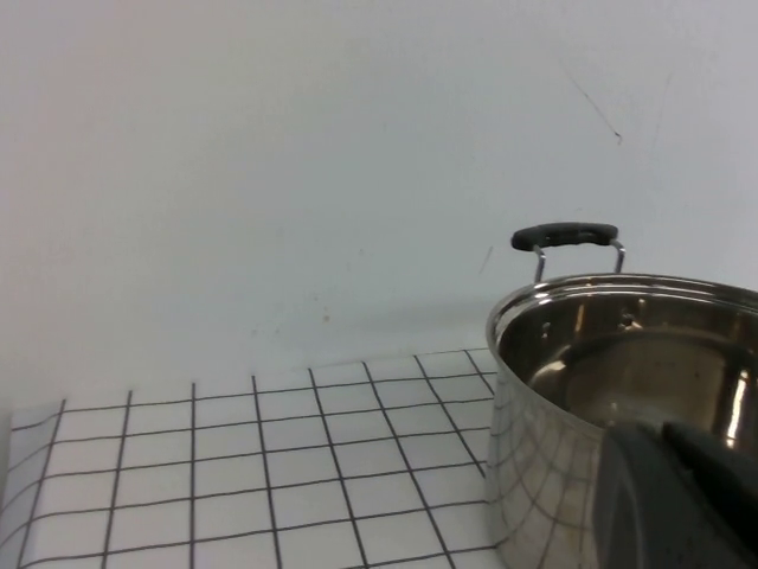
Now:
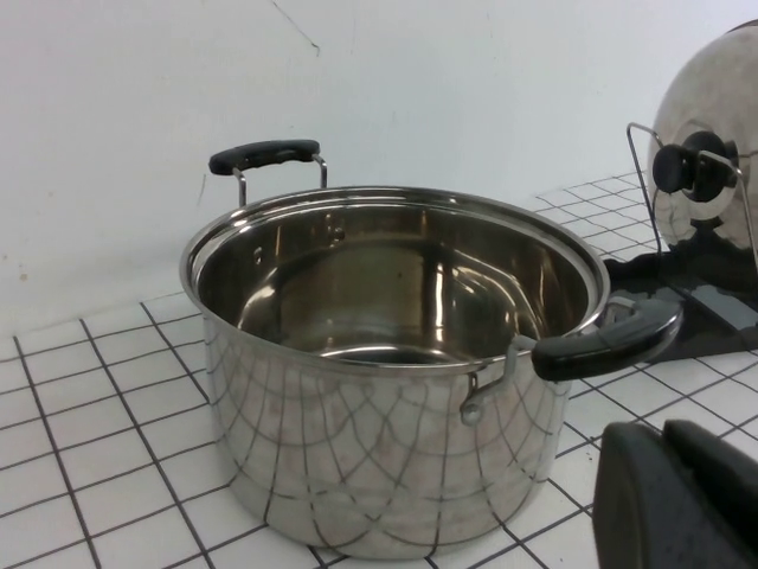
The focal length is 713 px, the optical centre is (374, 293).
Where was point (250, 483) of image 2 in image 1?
[519, 549]
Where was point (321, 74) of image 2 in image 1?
[623, 162]
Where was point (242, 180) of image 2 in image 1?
[542, 257]
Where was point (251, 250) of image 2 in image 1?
[541, 324]
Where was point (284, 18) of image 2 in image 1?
[597, 107]
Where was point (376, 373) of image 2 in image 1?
hidden
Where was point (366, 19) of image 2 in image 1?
[678, 113]
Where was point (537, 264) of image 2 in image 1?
out of view
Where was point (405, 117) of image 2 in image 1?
[702, 212]
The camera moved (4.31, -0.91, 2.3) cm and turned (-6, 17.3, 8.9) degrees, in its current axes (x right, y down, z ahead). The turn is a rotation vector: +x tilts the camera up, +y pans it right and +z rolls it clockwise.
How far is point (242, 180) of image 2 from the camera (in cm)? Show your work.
Match in image 1: (542, 257)
Lens distortion: small
Without the rotation = (542, 257) rotated by (6, -17.3, -8.9) degrees = (312, 174)
Disparity in x = 312 - 242 = 70 px
Pixels from centre = 312 - 374 = -62 px
Depth = (focal length * move right - pixels from centre * move ahead) / disparity = (713 * 4.31 - (-62) * 2.3) / 70 = (3073.03 - (-142.6)) / 70 = 3215.63 / 70 = 45.9 cm
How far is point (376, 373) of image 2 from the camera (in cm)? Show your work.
Match in image 1: hidden, so can't triangulate
Depth ~ 29.8 cm
